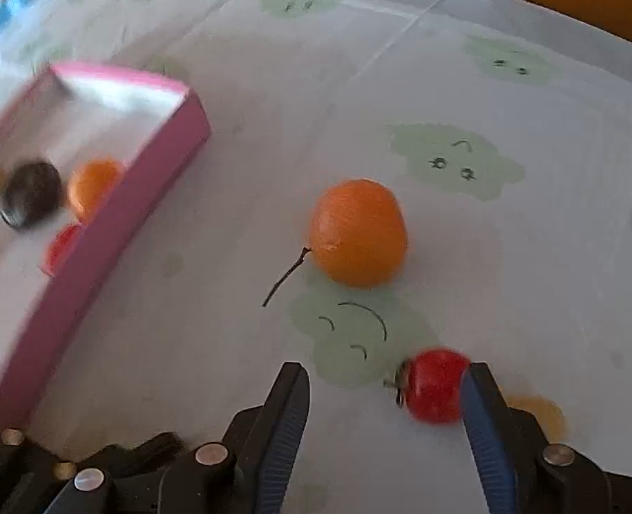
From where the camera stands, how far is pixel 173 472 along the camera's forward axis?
0.073 meters

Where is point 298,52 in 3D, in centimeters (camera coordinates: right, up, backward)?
(-1.5, 13.6, -26.0)

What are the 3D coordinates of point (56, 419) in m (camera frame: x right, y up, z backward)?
(-0.130, -0.077, -0.169)

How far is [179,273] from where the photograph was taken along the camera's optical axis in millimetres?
195

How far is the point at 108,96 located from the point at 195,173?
4.44 inches

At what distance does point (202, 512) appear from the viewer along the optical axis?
0.064 metres

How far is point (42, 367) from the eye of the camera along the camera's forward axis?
0.174m

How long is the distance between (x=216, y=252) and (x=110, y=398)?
0.282 ft

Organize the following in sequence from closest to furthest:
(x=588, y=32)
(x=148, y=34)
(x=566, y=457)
(x=566, y=457)
(x=588, y=32)
(x=148, y=34)

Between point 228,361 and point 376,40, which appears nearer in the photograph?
point 228,361

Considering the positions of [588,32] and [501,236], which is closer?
[501,236]

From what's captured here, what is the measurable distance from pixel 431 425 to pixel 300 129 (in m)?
0.163

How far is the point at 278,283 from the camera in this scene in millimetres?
184

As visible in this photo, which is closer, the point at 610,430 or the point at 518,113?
the point at 610,430

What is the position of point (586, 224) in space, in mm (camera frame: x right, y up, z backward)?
(126, 16, -170)

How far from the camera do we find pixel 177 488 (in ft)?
0.227

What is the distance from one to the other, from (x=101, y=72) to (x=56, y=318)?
17.2cm

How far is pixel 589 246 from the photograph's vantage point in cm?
16.5

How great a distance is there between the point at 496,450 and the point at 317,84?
0.726 feet

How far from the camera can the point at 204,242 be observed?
201 mm

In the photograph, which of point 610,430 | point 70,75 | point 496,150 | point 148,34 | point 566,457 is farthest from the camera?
point 148,34

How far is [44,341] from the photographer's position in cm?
17.2

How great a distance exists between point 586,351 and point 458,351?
0.059 meters
